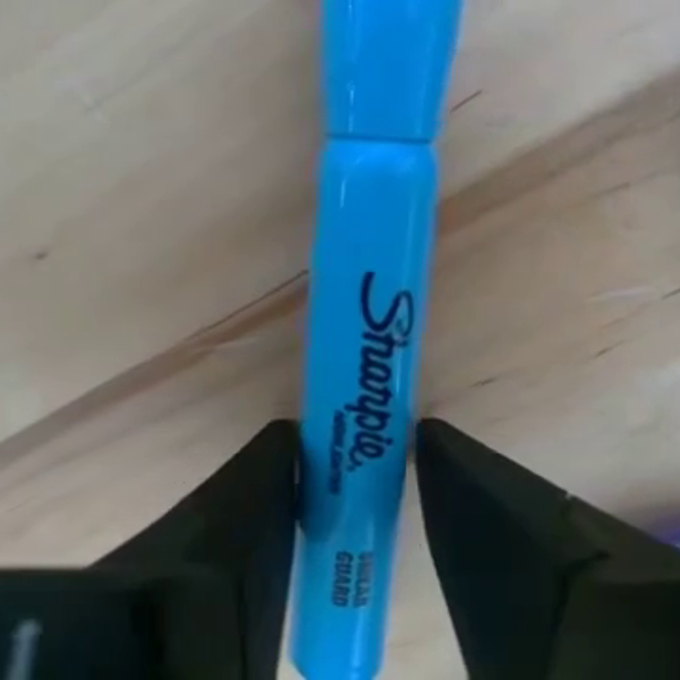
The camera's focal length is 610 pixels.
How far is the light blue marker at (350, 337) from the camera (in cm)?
8.6
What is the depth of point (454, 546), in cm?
8.7
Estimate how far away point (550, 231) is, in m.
0.095
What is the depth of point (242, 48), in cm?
8.4
